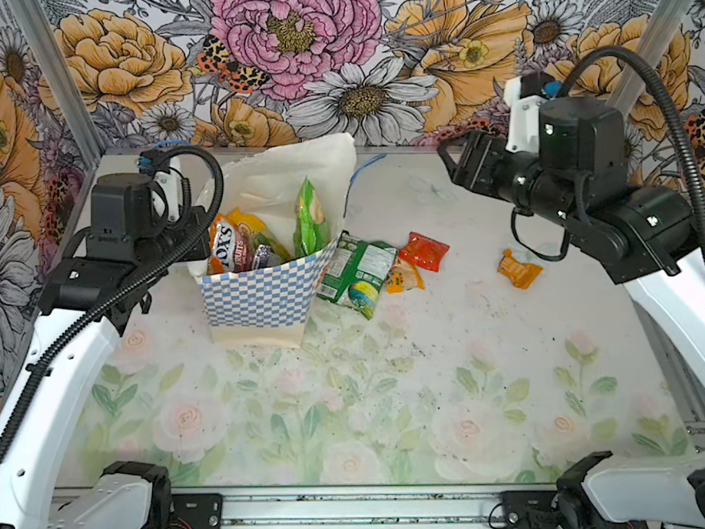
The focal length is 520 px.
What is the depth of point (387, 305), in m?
0.98
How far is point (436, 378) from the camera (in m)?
0.90
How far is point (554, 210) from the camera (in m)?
0.51
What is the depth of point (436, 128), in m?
1.24
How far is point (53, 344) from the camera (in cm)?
45.3
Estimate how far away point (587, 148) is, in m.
0.46
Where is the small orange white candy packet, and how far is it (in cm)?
(404, 275), 100.0 cm
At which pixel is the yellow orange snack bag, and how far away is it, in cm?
(244, 226), 96.4 cm
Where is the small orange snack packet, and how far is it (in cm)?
(523, 276), 101.2 cm
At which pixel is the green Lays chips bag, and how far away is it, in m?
(310, 235), 0.844 m
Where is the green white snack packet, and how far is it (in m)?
(355, 273), 0.986 m
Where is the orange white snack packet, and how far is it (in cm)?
(221, 251), 83.8 cm
